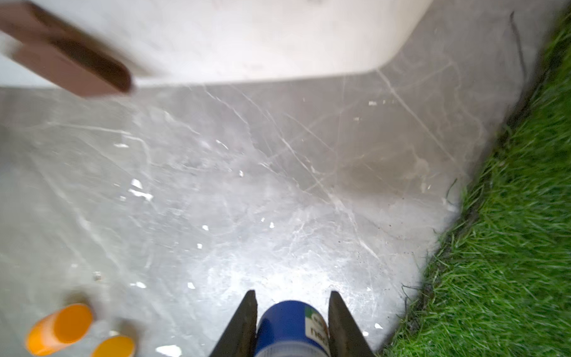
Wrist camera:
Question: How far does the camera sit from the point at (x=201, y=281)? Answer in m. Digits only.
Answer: 0.202

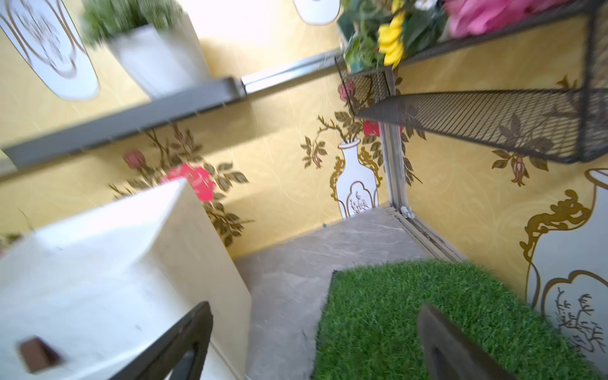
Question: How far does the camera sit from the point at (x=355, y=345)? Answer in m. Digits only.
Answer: 0.306

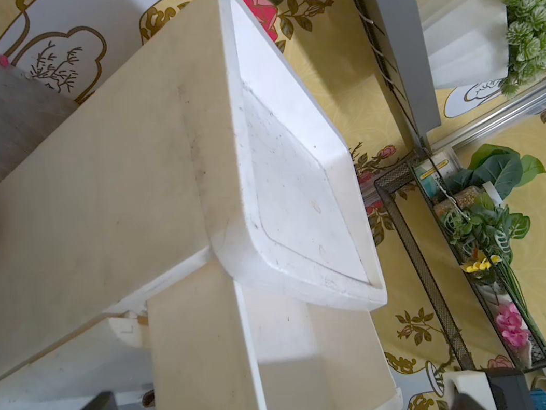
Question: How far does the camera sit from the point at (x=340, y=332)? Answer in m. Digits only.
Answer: 0.373

